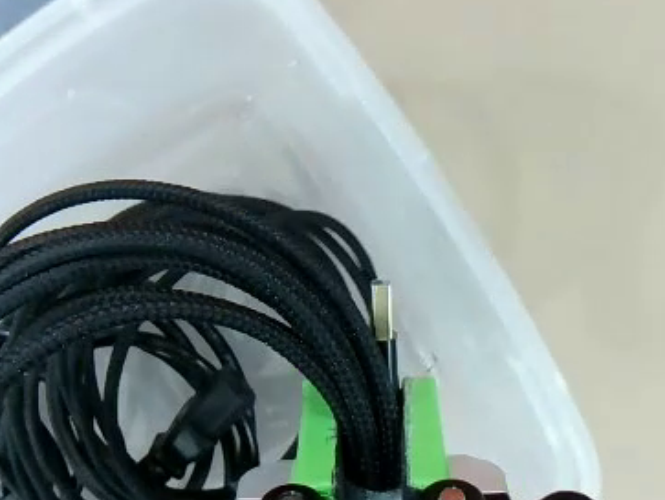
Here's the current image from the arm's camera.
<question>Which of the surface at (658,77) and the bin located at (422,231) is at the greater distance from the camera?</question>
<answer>The surface at (658,77).</answer>
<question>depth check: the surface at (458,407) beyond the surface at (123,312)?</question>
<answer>Yes.</answer>
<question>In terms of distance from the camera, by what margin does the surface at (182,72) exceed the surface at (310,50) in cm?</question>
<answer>5.1 centimetres.</answer>
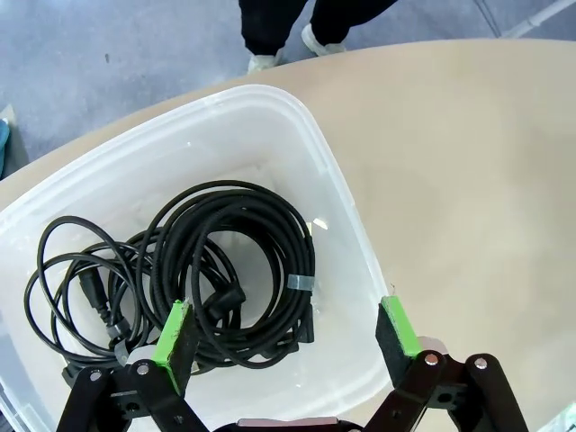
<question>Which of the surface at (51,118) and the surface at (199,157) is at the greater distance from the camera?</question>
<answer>The surface at (51,118).</answer>
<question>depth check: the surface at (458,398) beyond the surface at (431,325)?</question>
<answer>No.</answer>
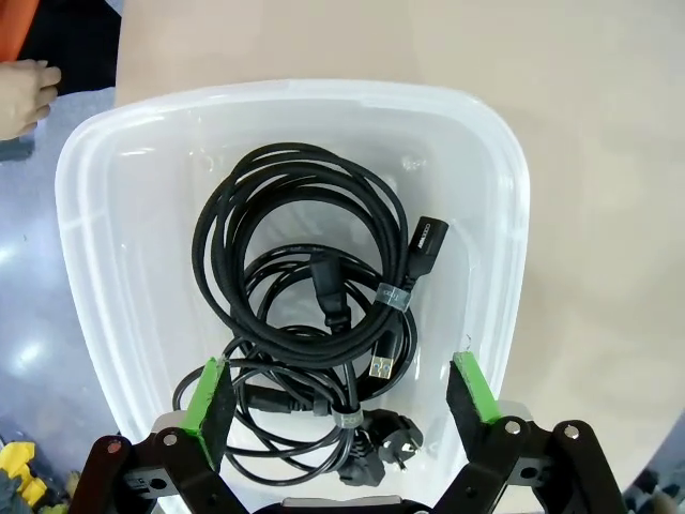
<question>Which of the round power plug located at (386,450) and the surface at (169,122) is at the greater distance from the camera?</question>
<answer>The round power plug located at (386,450).</answer>
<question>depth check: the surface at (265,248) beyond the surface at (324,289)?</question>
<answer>Yes.</answer>
